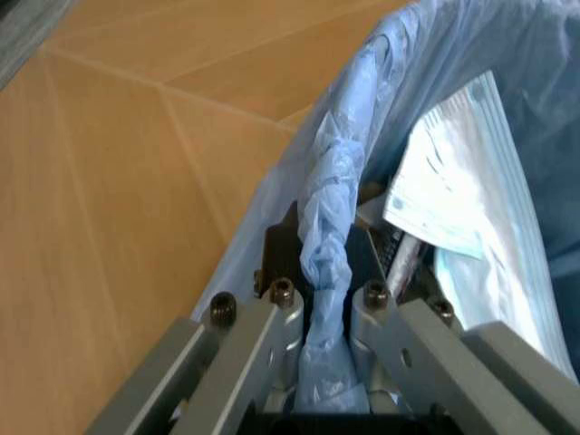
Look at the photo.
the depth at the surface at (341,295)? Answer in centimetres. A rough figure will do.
10cm
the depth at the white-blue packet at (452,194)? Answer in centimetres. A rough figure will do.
18cm
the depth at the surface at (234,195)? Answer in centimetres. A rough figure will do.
42cm
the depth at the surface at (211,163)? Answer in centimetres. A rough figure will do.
43cm
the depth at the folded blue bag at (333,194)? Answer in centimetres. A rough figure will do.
11cm
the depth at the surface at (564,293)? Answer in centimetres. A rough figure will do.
19cm
